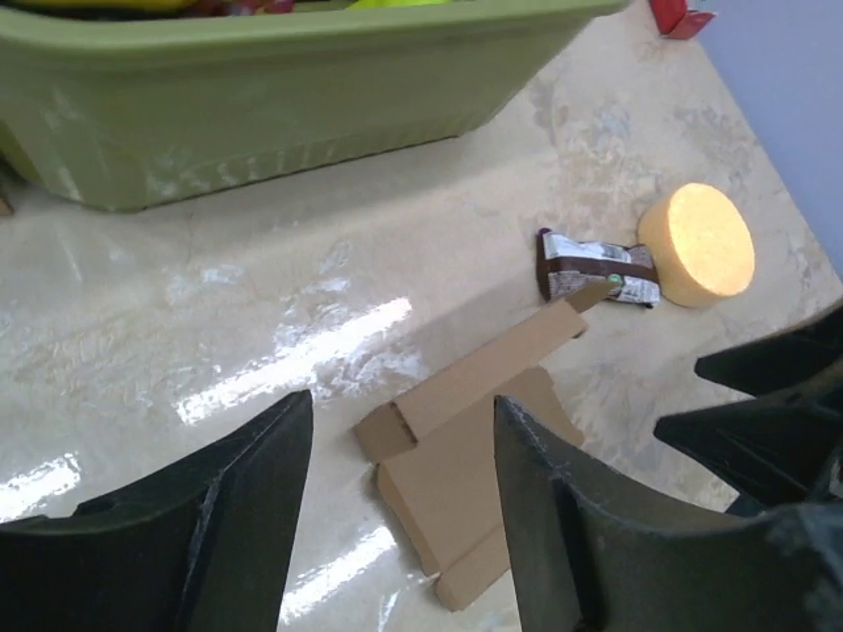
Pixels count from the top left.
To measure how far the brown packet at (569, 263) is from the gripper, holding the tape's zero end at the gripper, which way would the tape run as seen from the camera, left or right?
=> right
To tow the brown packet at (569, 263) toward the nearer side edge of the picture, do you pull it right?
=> yes
